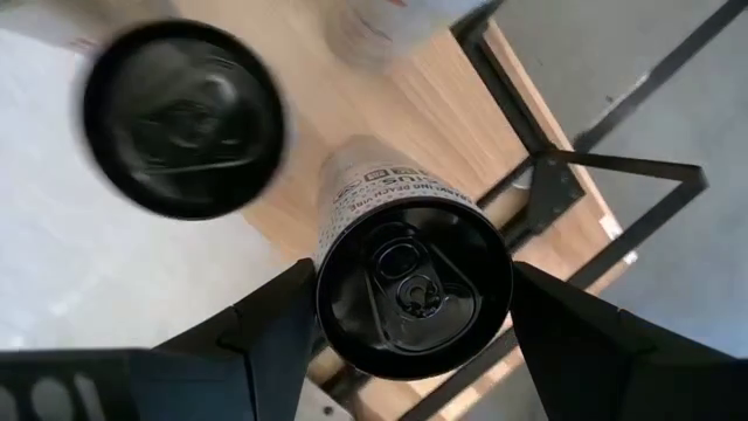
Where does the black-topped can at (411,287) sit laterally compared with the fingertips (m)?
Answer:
Left by 0.002 m.
